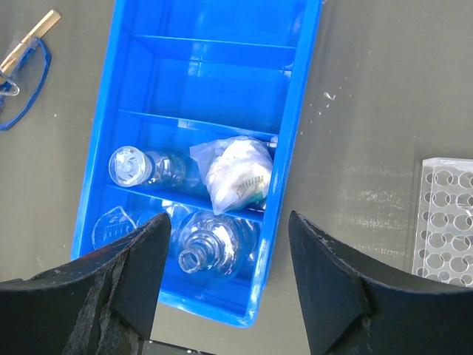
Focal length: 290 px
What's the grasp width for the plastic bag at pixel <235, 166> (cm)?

around 7.5 centimetres

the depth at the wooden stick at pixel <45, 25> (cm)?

around 41.1 centimetres

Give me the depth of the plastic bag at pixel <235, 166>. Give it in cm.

around 29.5 centimetres

